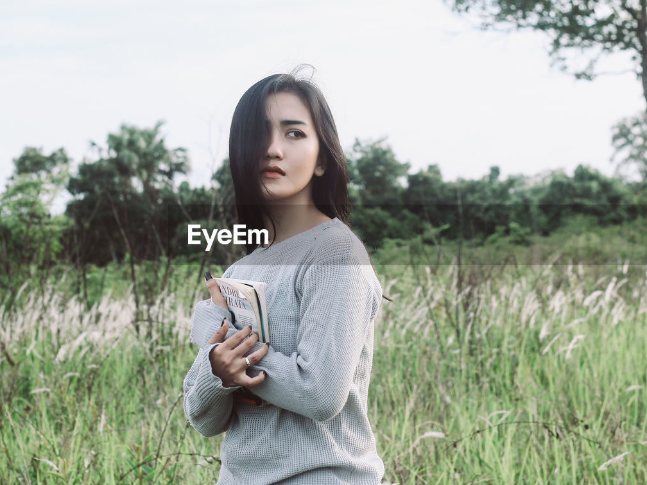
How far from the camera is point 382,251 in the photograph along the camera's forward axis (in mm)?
10331

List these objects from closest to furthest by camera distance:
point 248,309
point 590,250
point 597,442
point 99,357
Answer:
point 248,309 < point 597,442 < point 99,357 < point 590,250

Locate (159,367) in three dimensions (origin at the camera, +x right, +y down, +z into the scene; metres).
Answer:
(-0.93, 0.71, 3.56)

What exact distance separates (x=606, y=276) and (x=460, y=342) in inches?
139

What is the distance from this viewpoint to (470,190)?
17.9m

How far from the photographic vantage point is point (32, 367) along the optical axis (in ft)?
11.9

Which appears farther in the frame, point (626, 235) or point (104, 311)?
point (626, 235)

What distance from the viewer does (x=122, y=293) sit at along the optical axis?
609 centimetres

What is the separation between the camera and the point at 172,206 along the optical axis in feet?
18.7

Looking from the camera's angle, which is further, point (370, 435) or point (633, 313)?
point (633, 313)

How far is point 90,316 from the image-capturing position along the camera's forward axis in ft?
14.9

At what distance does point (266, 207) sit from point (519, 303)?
370 cm

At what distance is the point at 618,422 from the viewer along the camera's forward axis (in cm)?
279

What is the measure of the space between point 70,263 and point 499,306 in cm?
354

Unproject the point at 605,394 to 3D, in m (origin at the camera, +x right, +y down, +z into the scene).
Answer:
(1.43, 0.78, 3.31)

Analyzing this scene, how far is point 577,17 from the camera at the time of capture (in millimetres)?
19678

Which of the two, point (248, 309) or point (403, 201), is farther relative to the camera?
point (403, 201)

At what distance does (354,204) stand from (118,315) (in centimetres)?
260

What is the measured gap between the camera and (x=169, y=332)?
385cm

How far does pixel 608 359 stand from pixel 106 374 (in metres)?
3.05

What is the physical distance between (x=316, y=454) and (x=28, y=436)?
2.08 metres

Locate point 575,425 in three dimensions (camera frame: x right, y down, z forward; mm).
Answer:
(1198, 873, 3096)

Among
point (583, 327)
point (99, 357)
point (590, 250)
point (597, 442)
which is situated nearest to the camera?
point (597, 442)
